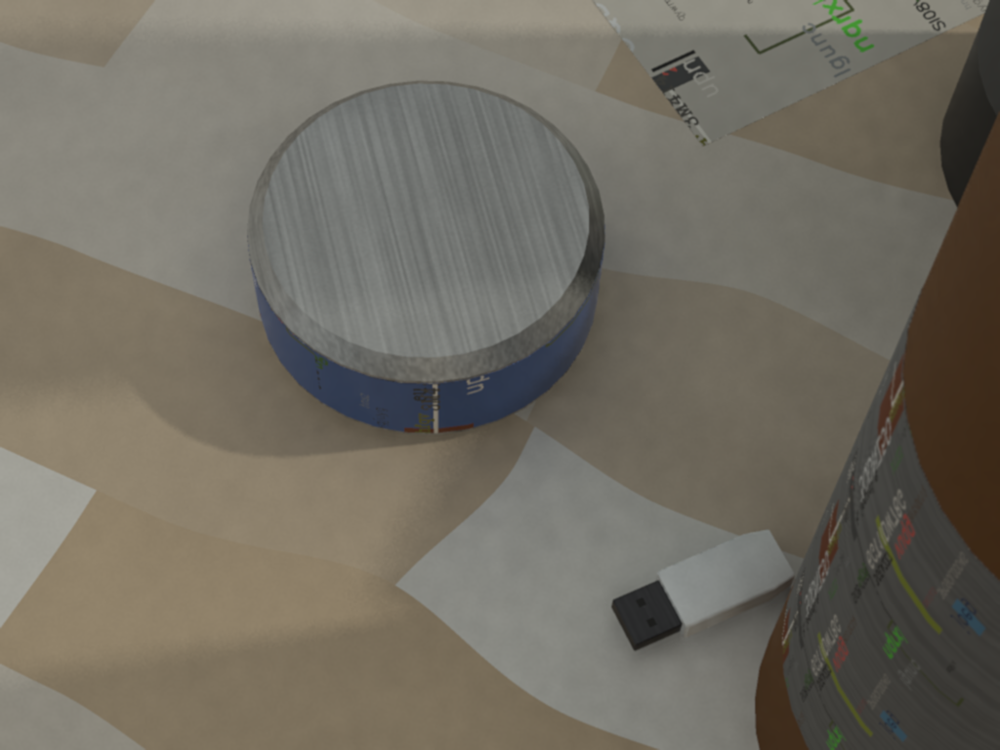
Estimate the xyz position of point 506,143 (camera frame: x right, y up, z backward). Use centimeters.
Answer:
(0.2, 5.6, -43.9)

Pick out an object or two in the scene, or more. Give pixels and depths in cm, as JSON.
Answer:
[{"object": "USB stick", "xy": [705, 590], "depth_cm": 41.4}]

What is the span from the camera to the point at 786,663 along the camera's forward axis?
1.209 ft

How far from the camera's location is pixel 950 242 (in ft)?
0.827

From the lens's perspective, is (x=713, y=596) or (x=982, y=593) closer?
(x=982, y=593)

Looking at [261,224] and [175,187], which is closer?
[261,224]

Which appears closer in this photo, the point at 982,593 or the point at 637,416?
the point at 982,593

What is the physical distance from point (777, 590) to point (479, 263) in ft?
0.335

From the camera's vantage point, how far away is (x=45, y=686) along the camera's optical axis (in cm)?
40.8

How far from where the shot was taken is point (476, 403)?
42.5cm

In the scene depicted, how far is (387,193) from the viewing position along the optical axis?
431 millimetres

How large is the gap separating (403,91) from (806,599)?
170mm

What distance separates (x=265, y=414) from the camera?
442 mm

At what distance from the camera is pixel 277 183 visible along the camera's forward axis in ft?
1.418

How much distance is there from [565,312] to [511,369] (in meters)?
0.018

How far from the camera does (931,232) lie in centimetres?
47.1

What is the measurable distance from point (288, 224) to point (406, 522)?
0.076 meters

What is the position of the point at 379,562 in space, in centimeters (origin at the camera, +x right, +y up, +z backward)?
(-2.8, -4.4, -42.4)
